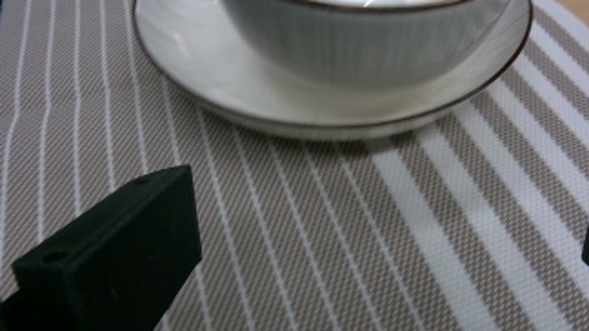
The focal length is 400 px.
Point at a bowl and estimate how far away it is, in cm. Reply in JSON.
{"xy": [364, 19], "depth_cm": 10.7}
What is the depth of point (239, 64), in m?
0.190
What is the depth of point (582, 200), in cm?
15.8
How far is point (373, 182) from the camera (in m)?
0.161
